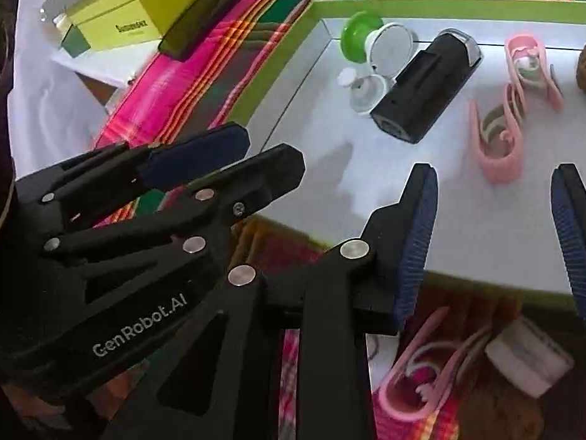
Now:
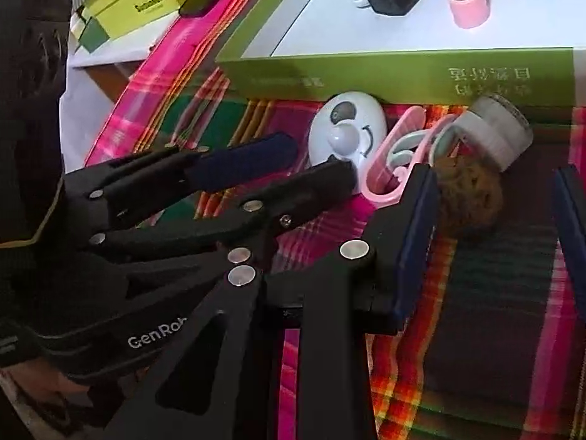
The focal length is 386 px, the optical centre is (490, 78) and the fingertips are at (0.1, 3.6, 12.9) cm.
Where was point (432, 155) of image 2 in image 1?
[461, 375]
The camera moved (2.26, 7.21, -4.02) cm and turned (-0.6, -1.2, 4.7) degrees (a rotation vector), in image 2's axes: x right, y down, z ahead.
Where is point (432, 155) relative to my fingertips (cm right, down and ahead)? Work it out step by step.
In image 1: (461, 375)
Lens distortion: too large to triangulate
Depth ≈ 14.3 cm
Right of the camera = (x - centre x) × depth / focal length = (432 - 490) × 14.3 / 386 = -2.1 cm
Down from the camera = (y - centre y) × depth / focal length = (155 - 78) × 14.3 / 386 = 2.9 cm
Offset = (right, down, depth) - fingertips = (-2.1, 2.9, 14.3) - (0.1, 3.6, 12.9) = (-2.2, -0.7, 1.4) cm
Would closing now pinch that exact spot? no
